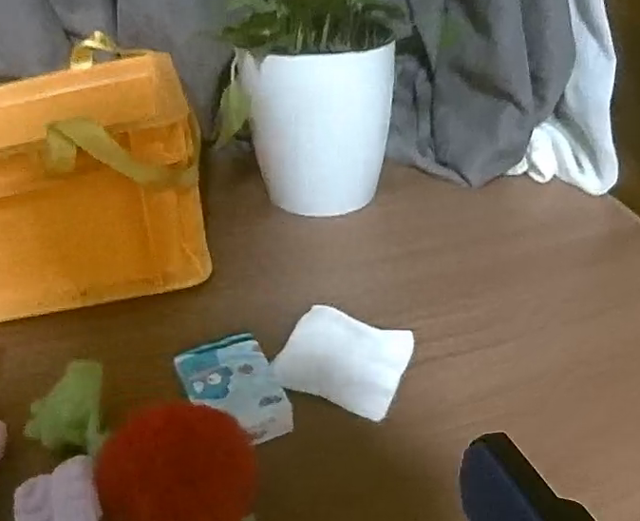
Of pixel 480,491 and pixel 122,193, the one with the larger depth is pixel 122,193.
The distance from pixel 90,278 to pixel 249,293 is twelve centimetres.
The range from the camera to pixel 62,512 is twenty-three centimetres.
In camera coordinates, pixel 90,278 has a depth of forty-two centimetres.
The depth of pixel 367,366 is thirty-seven centimetres.
